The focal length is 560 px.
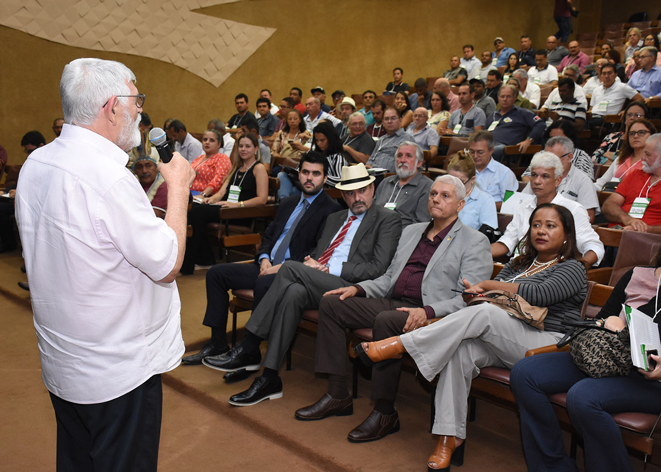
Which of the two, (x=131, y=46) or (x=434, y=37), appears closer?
(x=131, y=46)

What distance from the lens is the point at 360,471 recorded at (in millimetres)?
2111

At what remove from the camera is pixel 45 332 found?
1.29 meters

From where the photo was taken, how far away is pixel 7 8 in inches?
306

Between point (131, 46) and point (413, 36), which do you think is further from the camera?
point (413, 36)

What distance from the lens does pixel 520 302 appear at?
219 centimetres

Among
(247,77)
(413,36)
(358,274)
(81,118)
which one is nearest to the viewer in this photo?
(81,118)

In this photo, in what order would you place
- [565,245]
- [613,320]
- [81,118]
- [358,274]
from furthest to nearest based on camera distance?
1. [358,274]
2. [565,245]
3. [613,320]
4. [81,118]

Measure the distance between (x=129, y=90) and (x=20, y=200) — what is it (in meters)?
0.35

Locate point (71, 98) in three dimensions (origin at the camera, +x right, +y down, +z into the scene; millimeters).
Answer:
(-568, -301, 1236)

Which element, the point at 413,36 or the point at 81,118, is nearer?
the point at 81,118

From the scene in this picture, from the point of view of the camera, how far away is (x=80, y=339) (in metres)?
1.25

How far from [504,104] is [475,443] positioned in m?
4.42

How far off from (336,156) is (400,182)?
1.22m

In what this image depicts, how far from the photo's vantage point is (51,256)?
4.03 feet

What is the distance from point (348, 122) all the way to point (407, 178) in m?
2.57

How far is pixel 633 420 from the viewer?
179 centimetres

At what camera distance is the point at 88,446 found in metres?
1.39

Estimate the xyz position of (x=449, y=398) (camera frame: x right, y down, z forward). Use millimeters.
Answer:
(446, 611, 2119)

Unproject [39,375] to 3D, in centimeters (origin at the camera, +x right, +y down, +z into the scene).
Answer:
(-152, 73, 296)

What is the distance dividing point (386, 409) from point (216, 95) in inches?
324

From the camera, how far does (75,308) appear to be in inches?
48.6

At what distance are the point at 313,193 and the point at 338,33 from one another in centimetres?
855
